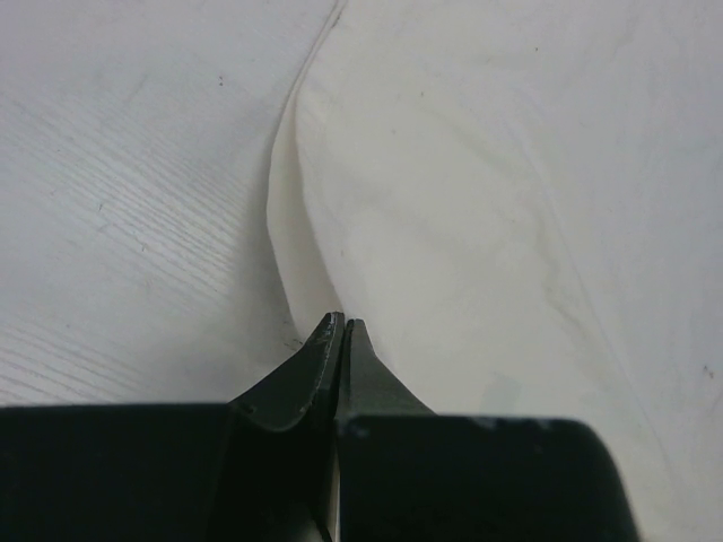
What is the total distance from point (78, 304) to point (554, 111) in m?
0.310

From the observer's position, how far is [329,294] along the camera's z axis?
0.726 ft

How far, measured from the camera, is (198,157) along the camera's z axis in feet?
0.679

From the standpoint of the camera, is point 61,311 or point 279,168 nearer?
point 61,311

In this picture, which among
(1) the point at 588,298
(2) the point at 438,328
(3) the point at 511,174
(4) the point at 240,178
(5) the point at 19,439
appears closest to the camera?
(5) the point at 19,439

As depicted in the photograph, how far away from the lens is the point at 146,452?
3.1cm

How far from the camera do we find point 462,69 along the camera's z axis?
275 millimetres

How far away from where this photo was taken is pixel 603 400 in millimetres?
320

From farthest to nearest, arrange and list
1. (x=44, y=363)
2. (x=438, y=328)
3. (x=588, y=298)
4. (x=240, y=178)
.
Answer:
(x=588, y=298) > (x=438, y=328) > (x=240, y=178) > (x=44, y=363)

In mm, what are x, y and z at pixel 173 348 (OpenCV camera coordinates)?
(-83, 32, 199)

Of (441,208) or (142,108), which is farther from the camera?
(441,208)

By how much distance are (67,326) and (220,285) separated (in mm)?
64

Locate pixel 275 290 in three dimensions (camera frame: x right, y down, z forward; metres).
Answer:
(-0.041, 0.007, 0.217)

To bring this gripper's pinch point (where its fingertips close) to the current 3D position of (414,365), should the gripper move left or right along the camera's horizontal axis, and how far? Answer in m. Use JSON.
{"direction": "right", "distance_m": 0.036}

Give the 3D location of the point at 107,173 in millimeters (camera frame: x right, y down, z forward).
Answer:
(-109, -44, 191)

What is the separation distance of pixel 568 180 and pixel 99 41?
0.953ft

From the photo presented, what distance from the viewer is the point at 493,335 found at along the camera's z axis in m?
0.278

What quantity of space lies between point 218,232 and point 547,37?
0.871 feet

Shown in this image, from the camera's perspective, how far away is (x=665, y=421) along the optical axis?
1.149ft

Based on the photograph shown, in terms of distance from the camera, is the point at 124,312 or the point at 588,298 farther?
the point at 588,298

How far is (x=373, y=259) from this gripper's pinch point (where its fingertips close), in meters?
0.093

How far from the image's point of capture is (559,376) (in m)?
0.301

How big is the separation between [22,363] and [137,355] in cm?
4.2

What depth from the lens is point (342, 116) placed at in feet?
0.782

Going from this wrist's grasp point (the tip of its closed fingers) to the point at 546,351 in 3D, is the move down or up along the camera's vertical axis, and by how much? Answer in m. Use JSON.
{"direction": "down", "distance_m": 0.034}

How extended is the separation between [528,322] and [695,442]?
0.215 metres

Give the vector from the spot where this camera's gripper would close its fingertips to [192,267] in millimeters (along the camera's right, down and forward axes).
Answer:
(-71, -21, 54)
